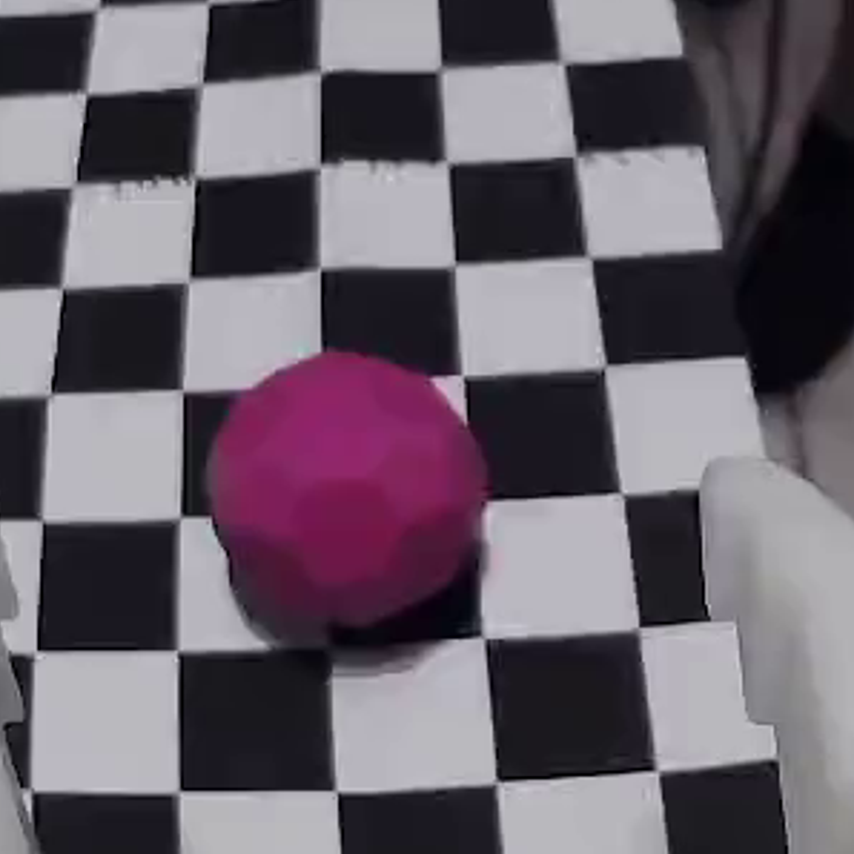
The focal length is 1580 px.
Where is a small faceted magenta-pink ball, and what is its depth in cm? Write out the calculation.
Location: (348, 471)
Edges: (223, 538), (470, 439)
Span in pixels = √((470 - 223)² + (538 - 439)²) = 266 px
Physical span ≈ 3.2 cm
Distance from the camera = focal length × physical span / span in pixels = 1580 × 3.2 / 266 = 19.0 cm
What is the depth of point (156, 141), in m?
0.245
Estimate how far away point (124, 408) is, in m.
0.214
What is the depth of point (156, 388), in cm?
21.7
